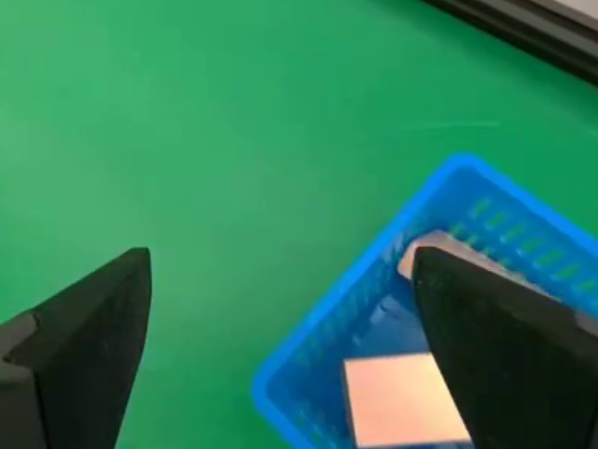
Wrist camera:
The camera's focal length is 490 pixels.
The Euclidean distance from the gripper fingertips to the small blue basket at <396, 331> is 11 centimeters.
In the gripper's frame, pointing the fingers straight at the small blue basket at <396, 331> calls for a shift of 6 centimeters to the right and 7 centimeters down.
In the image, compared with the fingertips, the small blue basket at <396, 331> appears lower.
